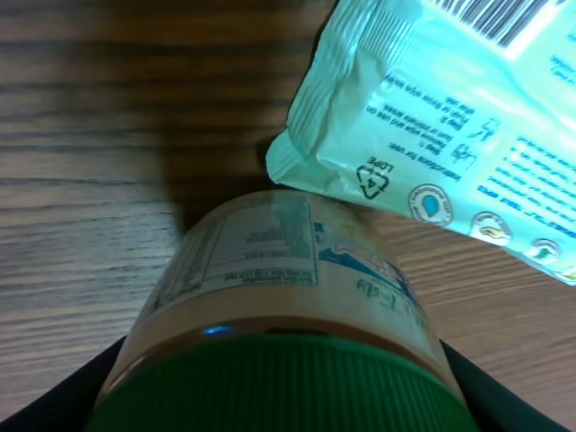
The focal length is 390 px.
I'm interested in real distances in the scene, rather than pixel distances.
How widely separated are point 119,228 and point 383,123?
81mm

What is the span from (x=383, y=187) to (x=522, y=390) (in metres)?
0.212

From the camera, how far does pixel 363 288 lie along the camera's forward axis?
0.075 metres

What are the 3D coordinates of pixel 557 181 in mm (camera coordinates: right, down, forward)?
(72, -9, 104)

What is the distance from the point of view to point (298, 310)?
0.066 m

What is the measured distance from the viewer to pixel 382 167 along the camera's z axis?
3.91 inches

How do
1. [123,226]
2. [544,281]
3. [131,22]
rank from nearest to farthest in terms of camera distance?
1. [131,22]
2. [123,226]
3. [544,281]

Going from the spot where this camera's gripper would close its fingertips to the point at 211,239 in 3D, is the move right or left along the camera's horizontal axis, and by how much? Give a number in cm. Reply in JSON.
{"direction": "left", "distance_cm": 1.8}

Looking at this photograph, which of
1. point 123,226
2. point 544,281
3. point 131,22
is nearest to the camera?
point 131,22

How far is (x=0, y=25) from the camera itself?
0.081 m

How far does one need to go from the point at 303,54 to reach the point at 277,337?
2.73 inches

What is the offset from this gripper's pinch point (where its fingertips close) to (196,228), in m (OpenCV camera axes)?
(-0.025, -0.031, 0.014)

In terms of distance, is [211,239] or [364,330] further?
[211,239]

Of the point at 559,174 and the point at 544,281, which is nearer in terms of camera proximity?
the point at 559,174

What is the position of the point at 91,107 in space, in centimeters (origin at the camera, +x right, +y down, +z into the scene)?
(-4.8, -2.7, 9.5)

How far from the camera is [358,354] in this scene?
6.1 centimetres

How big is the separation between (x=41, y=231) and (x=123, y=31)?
62 mm

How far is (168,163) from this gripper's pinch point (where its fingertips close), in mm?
60

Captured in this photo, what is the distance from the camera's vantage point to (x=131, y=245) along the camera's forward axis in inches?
4.73

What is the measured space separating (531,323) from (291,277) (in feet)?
0.575

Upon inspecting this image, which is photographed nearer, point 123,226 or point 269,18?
point 269,18

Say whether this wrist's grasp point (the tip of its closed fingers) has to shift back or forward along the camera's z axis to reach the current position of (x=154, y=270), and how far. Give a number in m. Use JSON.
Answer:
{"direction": "forward", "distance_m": 0.033}

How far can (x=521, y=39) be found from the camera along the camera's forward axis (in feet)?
0.277

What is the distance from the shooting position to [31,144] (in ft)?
0.317

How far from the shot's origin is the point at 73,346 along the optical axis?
141 millimetres

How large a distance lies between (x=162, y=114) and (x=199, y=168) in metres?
0.018

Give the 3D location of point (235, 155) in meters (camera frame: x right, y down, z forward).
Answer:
(-0.015, -0.017, 0.109)
